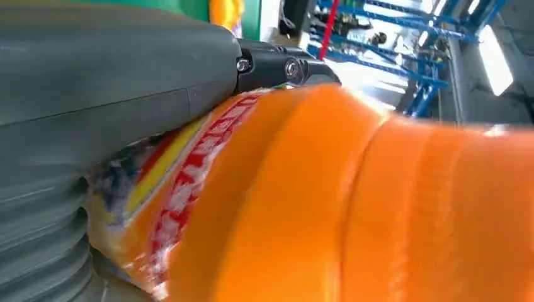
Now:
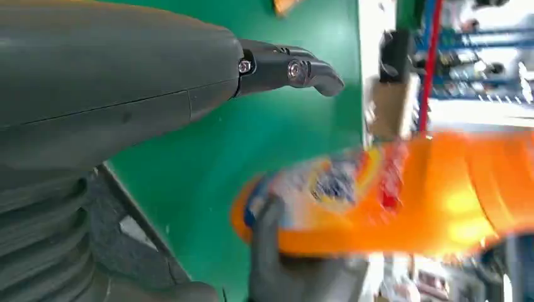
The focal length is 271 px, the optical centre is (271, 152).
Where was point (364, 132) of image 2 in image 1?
hidden
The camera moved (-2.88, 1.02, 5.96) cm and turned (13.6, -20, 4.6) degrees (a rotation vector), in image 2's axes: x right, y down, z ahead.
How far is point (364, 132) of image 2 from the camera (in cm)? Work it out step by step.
Same point in image 1: hidden, so can't triangulate
Estimated depth ≈ 102.7 cm
